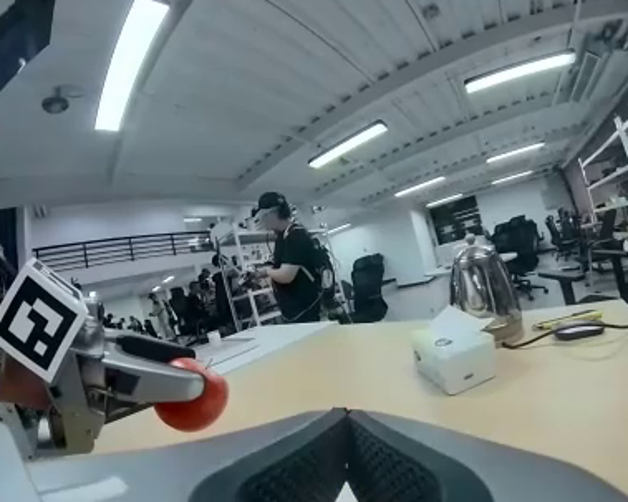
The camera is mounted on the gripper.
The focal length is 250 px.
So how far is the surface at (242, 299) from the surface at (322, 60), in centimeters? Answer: 324.2 cm
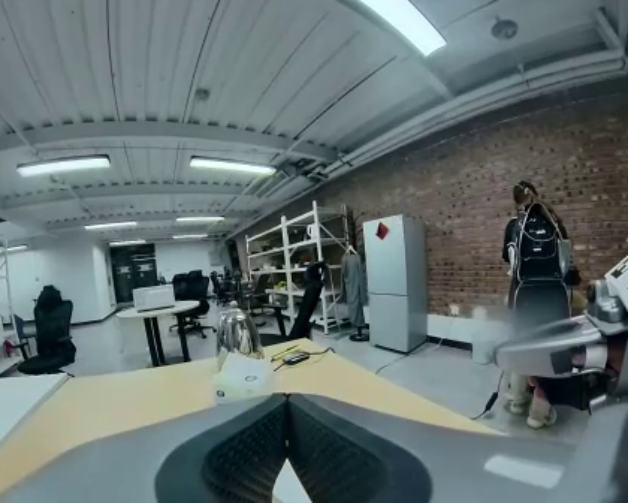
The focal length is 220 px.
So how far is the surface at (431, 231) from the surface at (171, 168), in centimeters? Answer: 390.9 cm
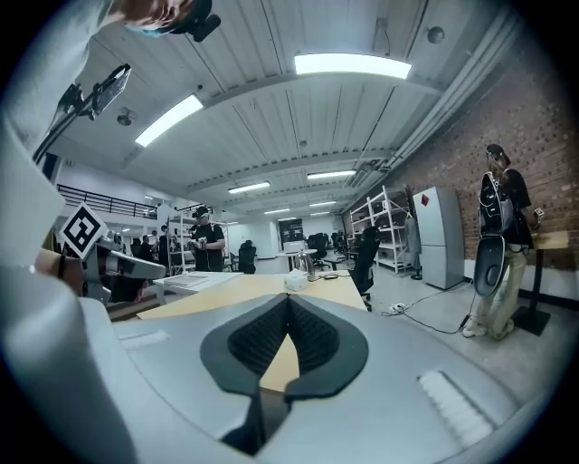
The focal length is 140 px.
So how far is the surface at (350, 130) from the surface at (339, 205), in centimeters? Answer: 317.1 cm
